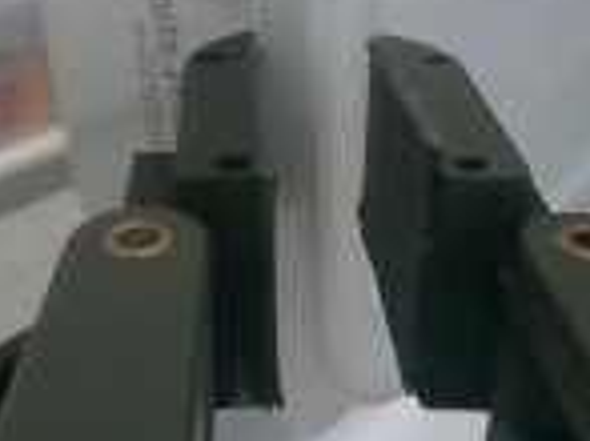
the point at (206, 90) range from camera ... 10 centimeters
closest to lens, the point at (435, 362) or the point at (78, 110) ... The point at (435, 362)
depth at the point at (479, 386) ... 9 centimeters
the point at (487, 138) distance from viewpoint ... 9 centimeters
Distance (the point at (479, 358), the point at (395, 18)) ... 7 centimeters
